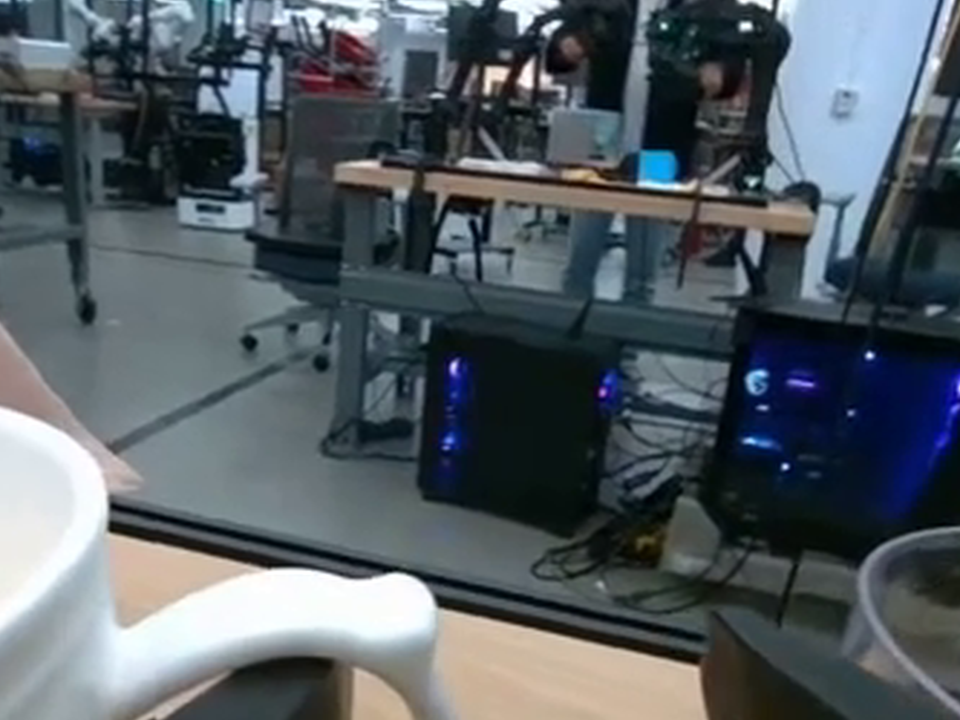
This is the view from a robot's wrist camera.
how far should the hand go to the side and up or down to be in front of the handle

You'd go 2.6 centimeters left and 1.4 centimeters up.

What's the camera's distance to the handle?

8.8 centimeters, roughly.

